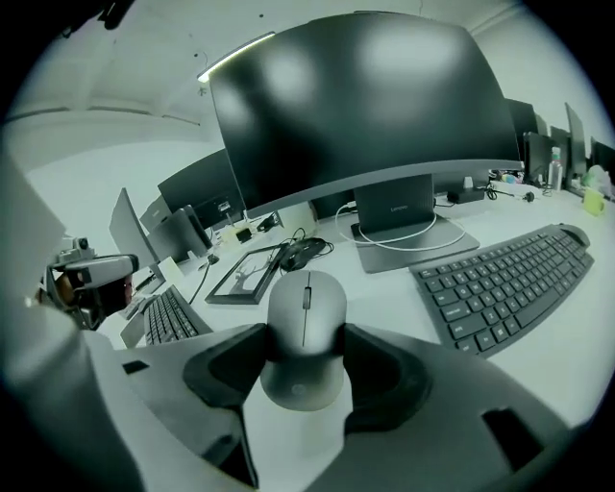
<question>Pixel x=219, y=139 is how far from the camera in cm? No need to be exact.</question>
<answer>245 cm.</answer>
<question>Straight-line distance, pixel x=307, y=314 to the grey oval plastic mouse seen at x=305, y=328 in cm? No need to be exact.</question>
<answer>1 cm.</answer>
<question>What's the z-distance of the grey oval plastic mouse seen at x=305, y=328 from the camera in cm? No need to be exact.</question>
<answer>9 cm.</answer>
<question>Not the pixel distance, the real one: how far is pixel x=427, y=184 from pixel x=345, y=354 in cm? No need to be exact.</question>
<answer>33 cm.</answer>
<question>the depth at pixel x=356, y=305 in cm? No need to be exact.</question>
<answer>17 cm.</answer>
